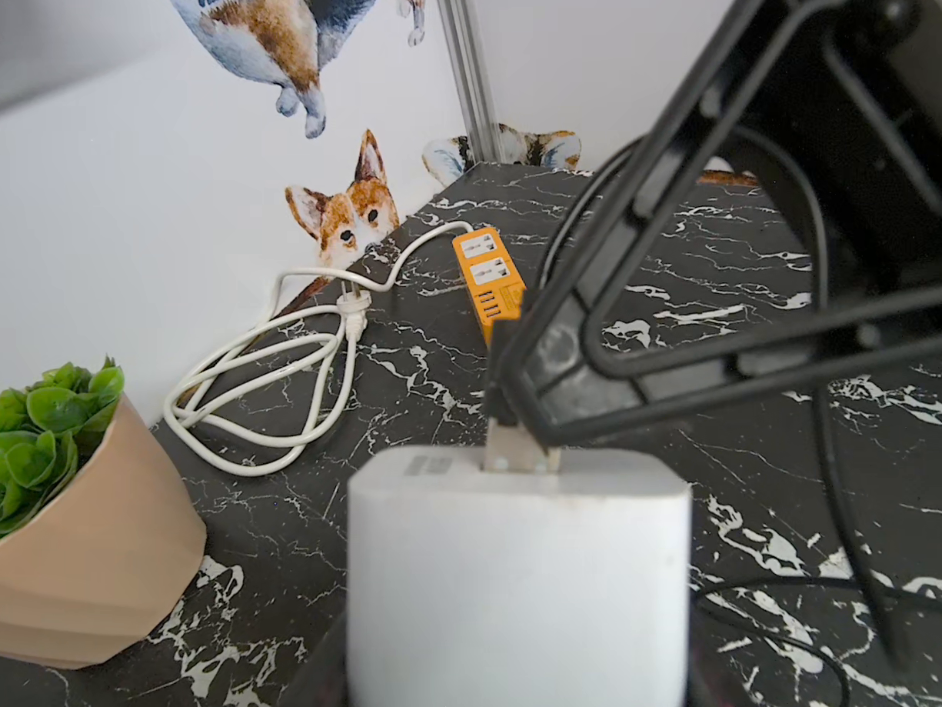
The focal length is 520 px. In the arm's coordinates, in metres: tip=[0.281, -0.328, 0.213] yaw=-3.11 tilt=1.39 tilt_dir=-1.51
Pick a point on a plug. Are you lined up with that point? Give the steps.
Plug: at (509, 447)
Spot straight below the gripper: (517, 627)
Offset right in the image: about 0.005 m
Offset up in the image: about 0.007 m
Image right, in the arm's axes = (cos(yaw), sin(yaw)) = (cos(-3.11), sin(-3.11)) = (-1.000, -0.032)
Image up, in the arm's axes = (-sin(yaw), cos(yaw)) = (0.032, -1.000)
Move = offset right * image right + offset up * image up = 0.005 * (-1.000, -0.032) + 0.007 * (0.032, -1.000) = (-0.005, -0.007) m
Goal = tip + move = (0.281, -0.328) + (-0.005, -0.007) = (0.276, -0.335) m
Length of the move = sqrt((-0.005)^2 + (-0.007)^2) = 0.009 m
Lined up (within 0.02 m)? 0.009 < 0.02, so yes
